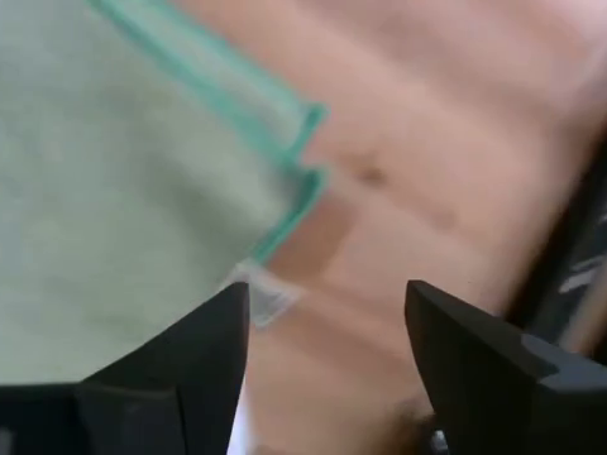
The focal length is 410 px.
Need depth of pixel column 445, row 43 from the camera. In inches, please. 7.0 inches
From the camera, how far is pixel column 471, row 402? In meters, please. 0.075 meters
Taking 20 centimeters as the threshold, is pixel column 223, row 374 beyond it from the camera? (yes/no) no
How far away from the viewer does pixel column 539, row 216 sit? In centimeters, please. 19.7 centimeters
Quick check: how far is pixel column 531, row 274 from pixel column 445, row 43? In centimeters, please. 11.5 centimeters
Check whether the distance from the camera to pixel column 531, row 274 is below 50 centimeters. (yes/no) yes
